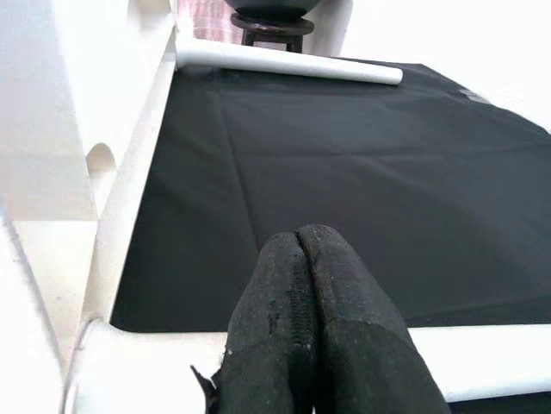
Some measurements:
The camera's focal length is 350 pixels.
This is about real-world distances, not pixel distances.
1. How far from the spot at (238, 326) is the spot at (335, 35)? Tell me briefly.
roughly 128.9 centimeters
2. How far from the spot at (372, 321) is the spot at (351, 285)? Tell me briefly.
roughly 0.9 centimeters
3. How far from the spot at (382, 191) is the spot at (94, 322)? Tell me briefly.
roughly 32.7 centimeters
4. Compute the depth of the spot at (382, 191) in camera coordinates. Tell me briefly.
Roughly 38.9 centimeters from the viewpoint.
